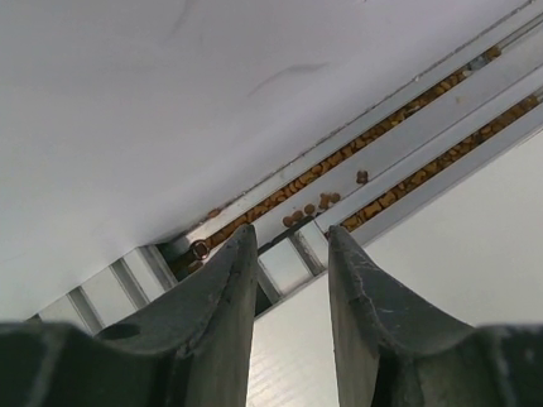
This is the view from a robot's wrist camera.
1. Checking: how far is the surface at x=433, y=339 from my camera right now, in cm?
About 6.8 centimetres
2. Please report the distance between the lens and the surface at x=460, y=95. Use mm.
About 315 millimetres
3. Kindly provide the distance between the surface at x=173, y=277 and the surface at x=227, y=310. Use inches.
About 9.0 inches
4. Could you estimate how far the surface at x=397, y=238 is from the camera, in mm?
About 273 millimetres
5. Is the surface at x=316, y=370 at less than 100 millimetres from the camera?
No
